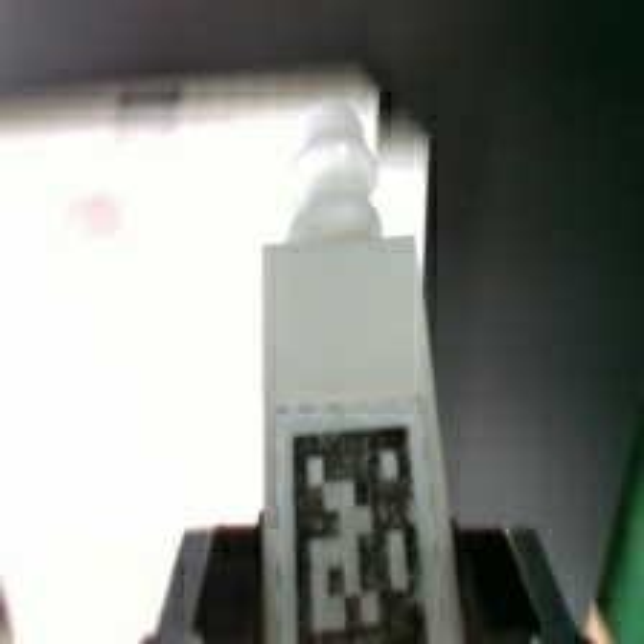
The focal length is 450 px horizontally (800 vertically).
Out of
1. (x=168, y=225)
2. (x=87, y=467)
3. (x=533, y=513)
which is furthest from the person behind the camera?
(x=533, y=513)

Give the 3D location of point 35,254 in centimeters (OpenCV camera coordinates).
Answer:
(-12.7, -1.5, 19.9)

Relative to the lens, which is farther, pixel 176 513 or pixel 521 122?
pixel 176 513

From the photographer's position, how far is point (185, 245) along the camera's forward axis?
0.684 ft

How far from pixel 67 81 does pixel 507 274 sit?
0.214m

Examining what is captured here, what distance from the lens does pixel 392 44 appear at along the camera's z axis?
0.200 metres

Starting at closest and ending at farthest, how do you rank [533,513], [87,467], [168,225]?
1. [168,225]
2. [87,467]
3. [533,513]

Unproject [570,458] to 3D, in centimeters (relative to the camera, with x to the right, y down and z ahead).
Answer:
(15.5, 5.1, 29.0)

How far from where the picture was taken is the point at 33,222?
19.6 centimetres

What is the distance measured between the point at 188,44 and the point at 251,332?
0.263 ft

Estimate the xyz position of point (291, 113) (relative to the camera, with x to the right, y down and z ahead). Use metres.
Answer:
(-0.015, -0.050, 0.200)

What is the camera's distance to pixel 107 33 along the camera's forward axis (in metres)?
0.182

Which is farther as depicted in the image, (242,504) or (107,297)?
(242,504)

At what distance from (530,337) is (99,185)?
8.85 inches

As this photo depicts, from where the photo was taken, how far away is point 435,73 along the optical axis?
20.7 cm

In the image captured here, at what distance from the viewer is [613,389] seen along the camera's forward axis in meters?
0.280

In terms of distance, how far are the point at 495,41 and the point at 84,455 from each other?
0.752 ft

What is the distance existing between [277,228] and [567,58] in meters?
0.144

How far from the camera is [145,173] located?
19.7 cm

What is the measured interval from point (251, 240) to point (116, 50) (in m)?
0.070

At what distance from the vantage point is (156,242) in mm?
206

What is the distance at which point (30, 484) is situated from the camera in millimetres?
231
